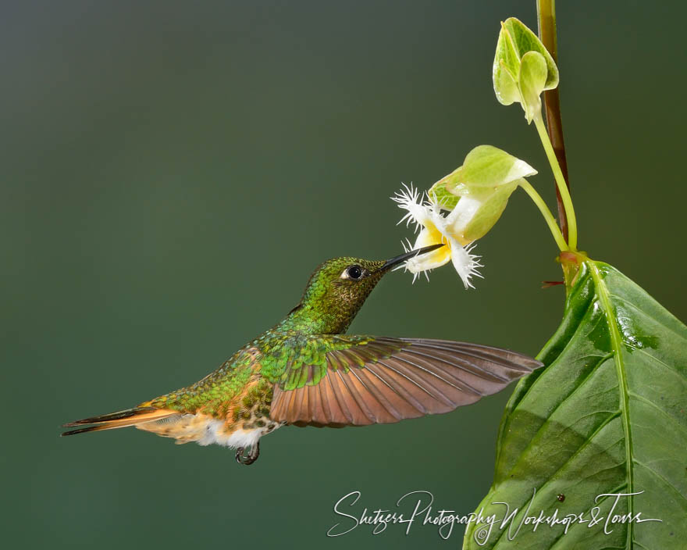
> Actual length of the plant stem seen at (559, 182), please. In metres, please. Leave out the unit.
0.038
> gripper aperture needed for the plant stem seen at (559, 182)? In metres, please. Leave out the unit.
0.002
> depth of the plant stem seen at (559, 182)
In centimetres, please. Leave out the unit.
29.3
